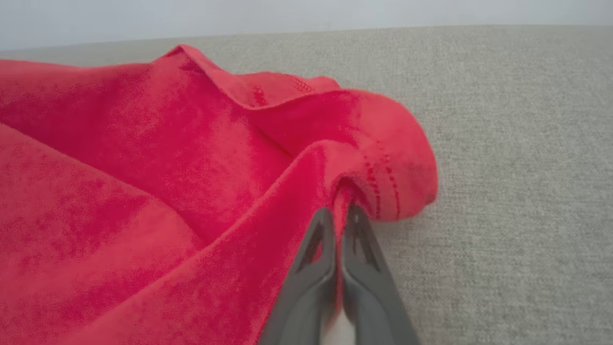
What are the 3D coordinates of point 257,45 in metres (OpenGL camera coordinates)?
(-0.031, 0.084, -0.253)

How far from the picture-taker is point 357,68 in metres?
0.199

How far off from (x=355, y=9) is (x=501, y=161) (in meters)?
0.337

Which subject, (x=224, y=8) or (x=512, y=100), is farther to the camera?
(x=224, y=8)

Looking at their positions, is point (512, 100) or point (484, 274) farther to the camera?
point (512, 100)

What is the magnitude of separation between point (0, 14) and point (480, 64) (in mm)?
622

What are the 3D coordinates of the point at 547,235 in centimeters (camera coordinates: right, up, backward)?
(7.6, -1.9, -10.3)

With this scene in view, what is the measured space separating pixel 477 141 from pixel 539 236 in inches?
1.86

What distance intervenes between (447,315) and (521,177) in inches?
2.37

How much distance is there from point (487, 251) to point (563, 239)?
0.025m

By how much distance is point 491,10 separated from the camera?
37.8 centimetres

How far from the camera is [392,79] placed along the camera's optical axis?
0.599 feet

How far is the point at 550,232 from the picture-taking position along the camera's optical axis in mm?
104

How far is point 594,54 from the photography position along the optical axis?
0.166m

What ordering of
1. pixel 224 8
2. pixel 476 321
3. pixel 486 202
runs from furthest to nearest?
pixel 224 8 > pixel 486 202 > pixel 476 321

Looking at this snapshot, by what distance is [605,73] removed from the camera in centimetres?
15.4

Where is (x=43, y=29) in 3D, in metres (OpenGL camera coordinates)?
(-0.348, 0.188, -0.528)

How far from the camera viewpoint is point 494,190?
0.119 meters

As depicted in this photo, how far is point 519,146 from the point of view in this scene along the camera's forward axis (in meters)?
0.131

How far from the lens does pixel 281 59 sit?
22.9 centimetres

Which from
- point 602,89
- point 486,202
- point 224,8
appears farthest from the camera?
point 224,8

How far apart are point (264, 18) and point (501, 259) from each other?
0.417 metres

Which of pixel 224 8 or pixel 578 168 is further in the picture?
pixel 224 8
